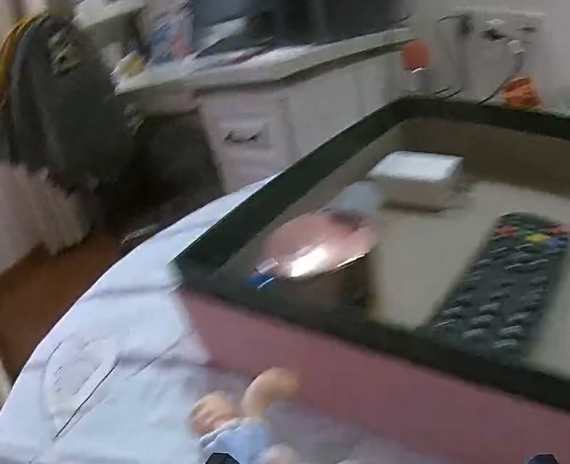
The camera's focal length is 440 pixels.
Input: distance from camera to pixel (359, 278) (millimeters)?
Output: Approx. 163mm.
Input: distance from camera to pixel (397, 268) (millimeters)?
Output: Approx. 229mm.
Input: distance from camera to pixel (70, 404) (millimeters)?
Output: Approx. 204mm.
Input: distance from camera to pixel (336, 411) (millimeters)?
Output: Approx. 162mm.
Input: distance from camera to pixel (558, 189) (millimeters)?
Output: Approx. 265mm.
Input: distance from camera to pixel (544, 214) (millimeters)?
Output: Approx. 245mm.
